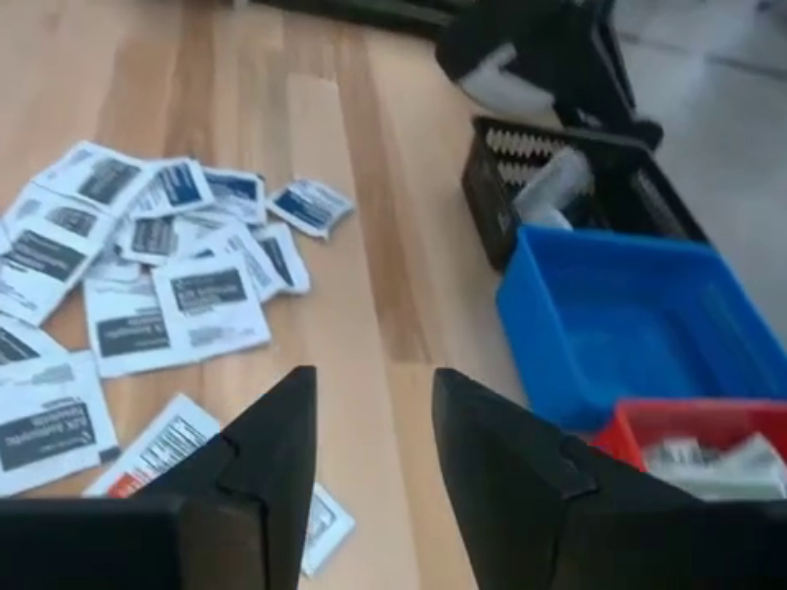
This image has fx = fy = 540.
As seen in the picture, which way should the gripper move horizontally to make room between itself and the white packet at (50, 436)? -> Right
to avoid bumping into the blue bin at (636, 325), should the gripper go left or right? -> Left
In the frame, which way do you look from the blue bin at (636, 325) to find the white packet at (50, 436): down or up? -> Down
